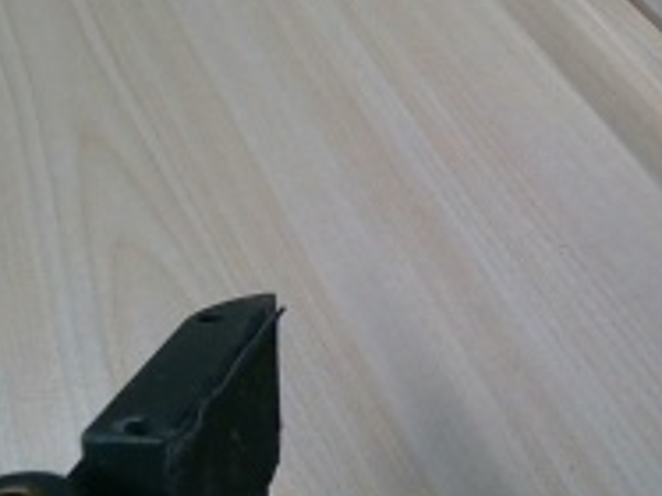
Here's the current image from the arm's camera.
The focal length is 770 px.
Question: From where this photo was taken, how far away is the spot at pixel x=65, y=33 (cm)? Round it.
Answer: The spot at pixel x=65, y=33 lies at roughly 24 centimeters from the camera.

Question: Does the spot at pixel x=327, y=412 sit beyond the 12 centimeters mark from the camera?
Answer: Yes

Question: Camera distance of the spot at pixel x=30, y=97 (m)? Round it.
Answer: Along the camera's viewing axis, the spot at pixel x=30, y=97 is 0.23 meters out.

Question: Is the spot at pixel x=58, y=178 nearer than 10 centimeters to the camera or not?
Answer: No

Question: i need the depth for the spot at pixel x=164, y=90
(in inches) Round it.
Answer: From the lens, the spot at pixel x=164, y=90 is about 9 inches away.

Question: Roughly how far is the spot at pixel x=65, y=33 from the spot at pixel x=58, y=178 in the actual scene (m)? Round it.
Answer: The spot at pixel x=58, y=178 lies at a distance from the spot at pixel x=65, y=33 of about 0.06 meters.

